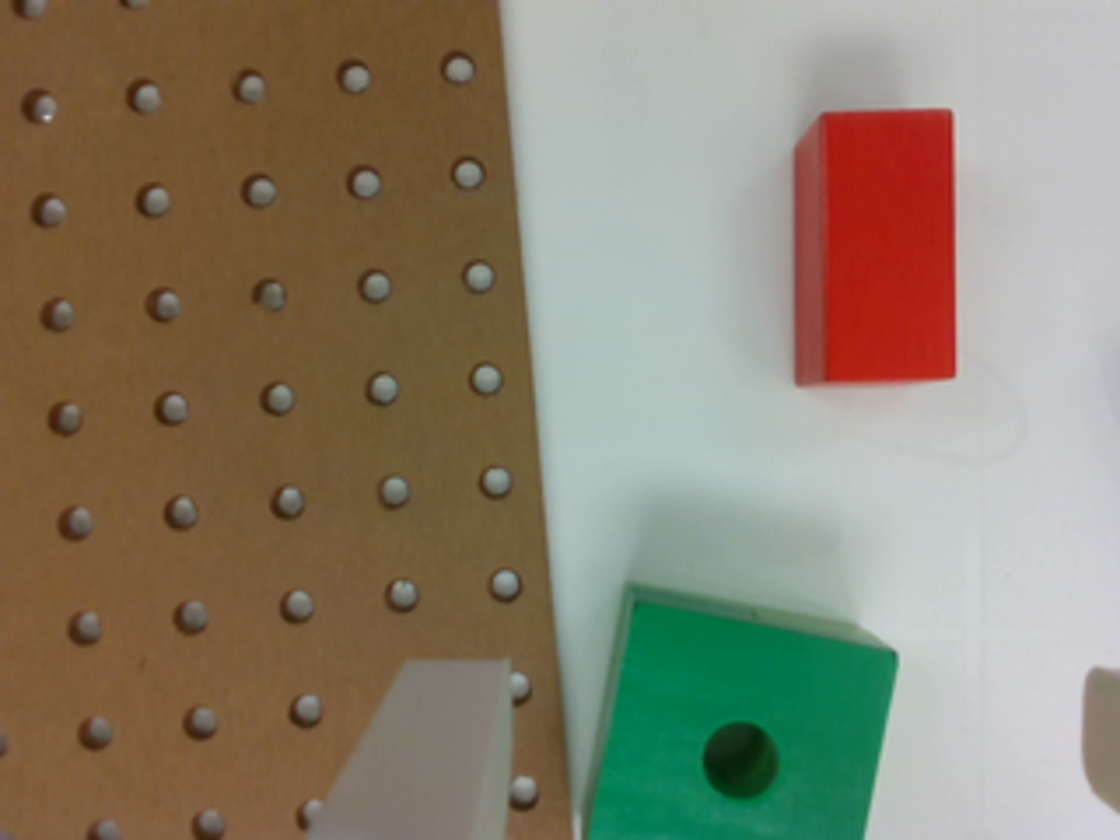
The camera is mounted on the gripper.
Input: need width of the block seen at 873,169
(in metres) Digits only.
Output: 0.034
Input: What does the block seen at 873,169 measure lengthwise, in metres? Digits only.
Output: 0.057
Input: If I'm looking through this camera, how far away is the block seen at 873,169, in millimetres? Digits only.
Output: 230
